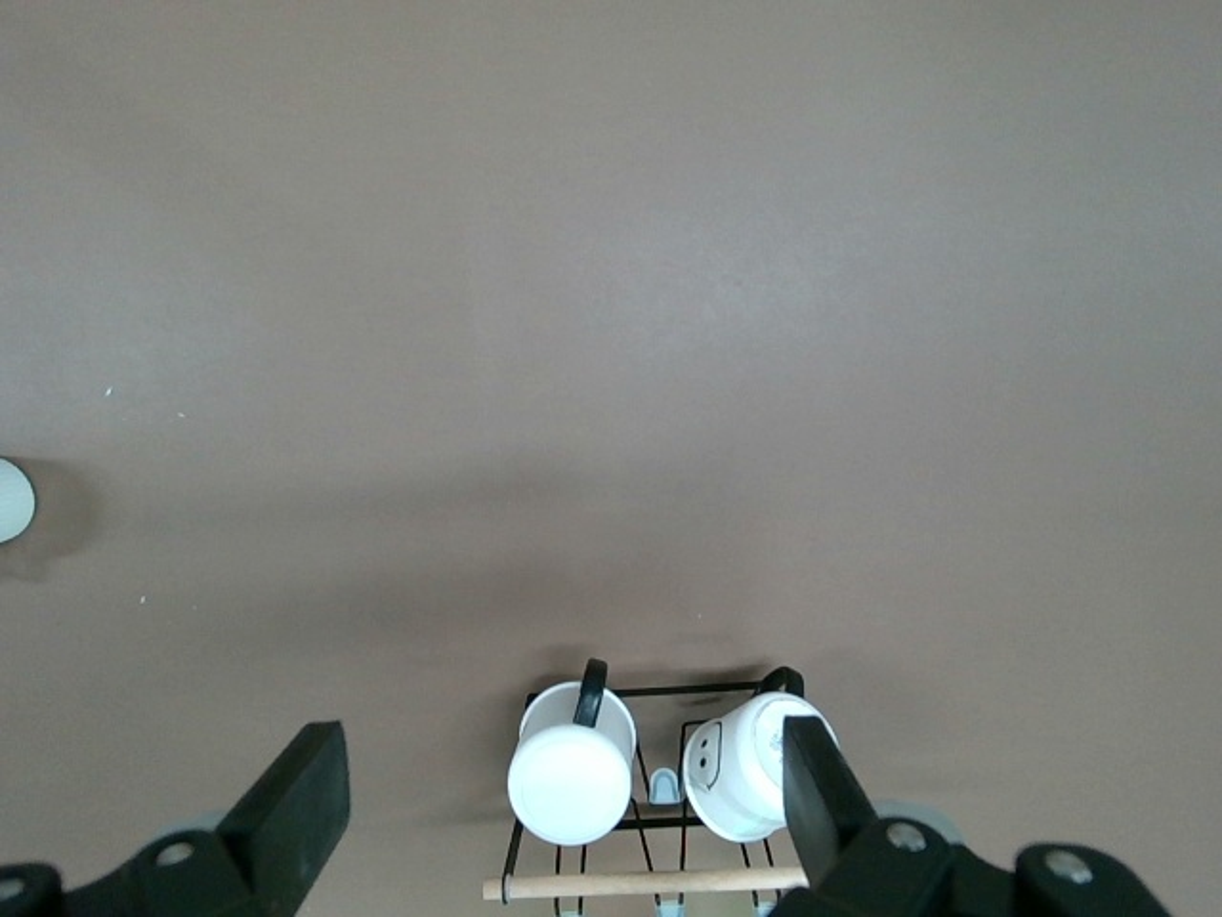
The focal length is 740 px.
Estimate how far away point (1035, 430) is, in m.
0.620
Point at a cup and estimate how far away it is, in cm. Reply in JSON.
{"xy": [569, 768], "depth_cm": 51.7}
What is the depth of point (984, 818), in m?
0.669
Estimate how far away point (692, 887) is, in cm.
51.7
